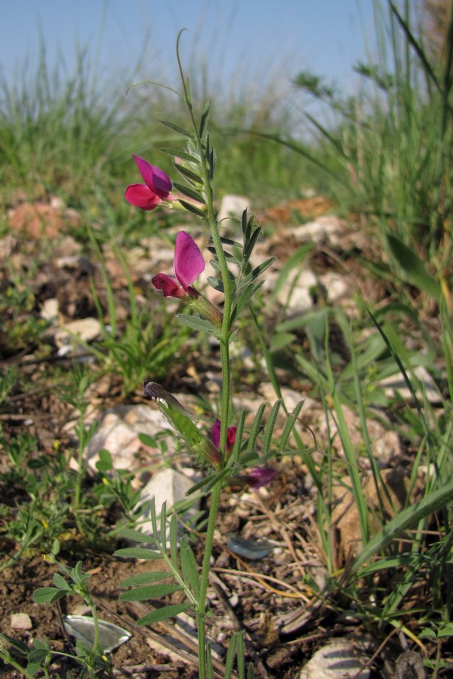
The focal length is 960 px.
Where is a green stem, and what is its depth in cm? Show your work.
Pixel: (226, 368)
Endpoints: (177, 42), (204, 676)
Size in the image = √((204 − 177)² + (676 − 42)²) = 635 px
True size ≈ 14.7 cm
Distance from the camera = focal length × true size ÷ size in the image = 960 × 14.7 ÷ 635 = 22.2 cm
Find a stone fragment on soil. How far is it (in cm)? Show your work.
Pixel: (123, 434)
Endpoints: (87, 463), (155, 410)
Size in the image = √((155 − 87)² + (463 − 410)²) = 86 px
True size ≈ 3.2 cm
Distance from the camera = focal length × true size ÷ size in the image = 960 × 3.2 ÷ 86 = 35.7 cm
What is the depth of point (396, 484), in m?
0.30
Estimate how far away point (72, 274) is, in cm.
46.8
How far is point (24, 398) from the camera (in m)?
0.36
